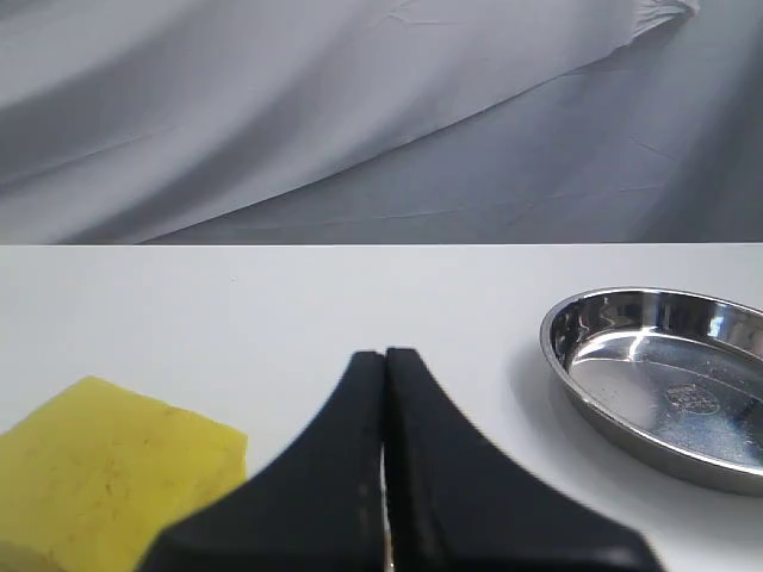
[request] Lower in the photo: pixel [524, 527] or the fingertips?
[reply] pixel [524, 527]
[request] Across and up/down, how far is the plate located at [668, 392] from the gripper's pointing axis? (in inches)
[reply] 8.3 in right and 6.8 in down
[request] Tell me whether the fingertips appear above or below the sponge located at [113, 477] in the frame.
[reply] above
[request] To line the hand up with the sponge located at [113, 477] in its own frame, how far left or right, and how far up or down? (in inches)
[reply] 5.0 in left and 4.9 in down
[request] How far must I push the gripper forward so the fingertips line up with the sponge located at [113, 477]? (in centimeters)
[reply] approx. 12.7 cm
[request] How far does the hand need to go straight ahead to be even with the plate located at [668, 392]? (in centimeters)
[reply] approx. 27.2 cm
